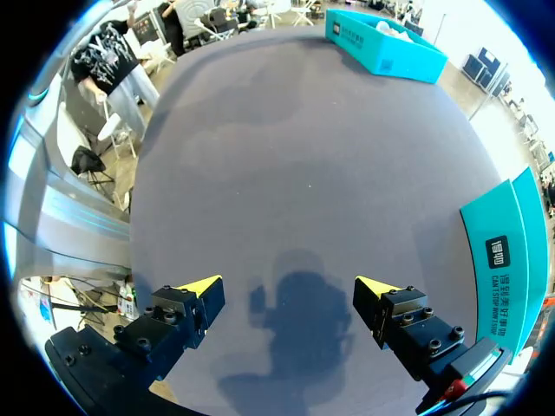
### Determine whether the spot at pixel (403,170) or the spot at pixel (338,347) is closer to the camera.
The spot at pixel (338,347)

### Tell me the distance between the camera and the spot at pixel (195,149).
306mm

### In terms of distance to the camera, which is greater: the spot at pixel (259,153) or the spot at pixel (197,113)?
The spot at pixel (197,113)

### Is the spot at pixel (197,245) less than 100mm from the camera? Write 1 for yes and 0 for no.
0

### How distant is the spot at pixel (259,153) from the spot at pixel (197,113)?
217mm

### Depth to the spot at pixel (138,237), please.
260mm

